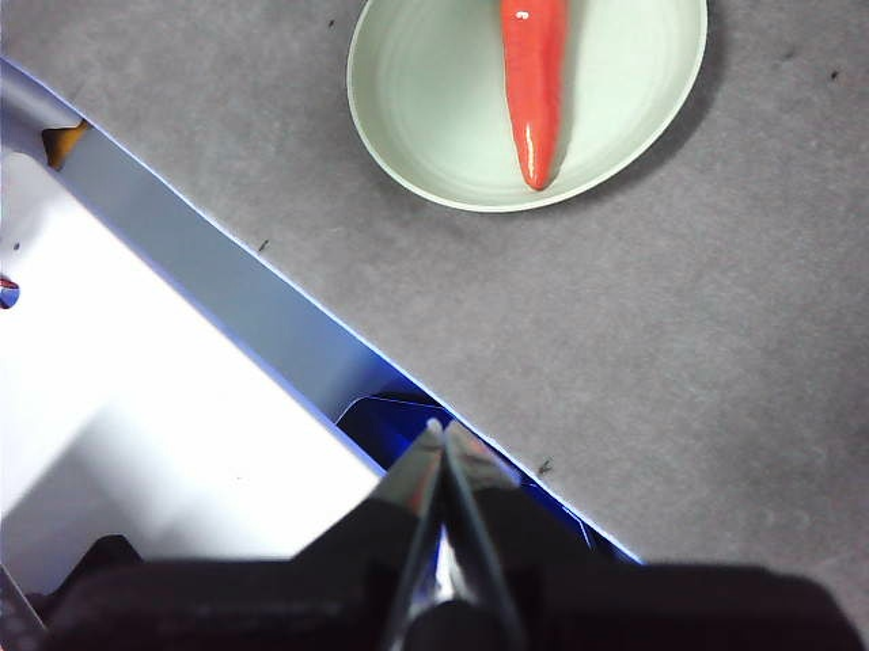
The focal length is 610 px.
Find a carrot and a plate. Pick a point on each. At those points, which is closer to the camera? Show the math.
Carrot: pixel (532, 23), depth: about 32.7 cm
Plate: pixel (427, 57), depth: about 38.2 cm
Compare the depths: 32.7 < 38.2
Answer: carrot
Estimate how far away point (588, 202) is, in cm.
33.2
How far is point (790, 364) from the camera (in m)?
0.285
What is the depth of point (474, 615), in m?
0.077
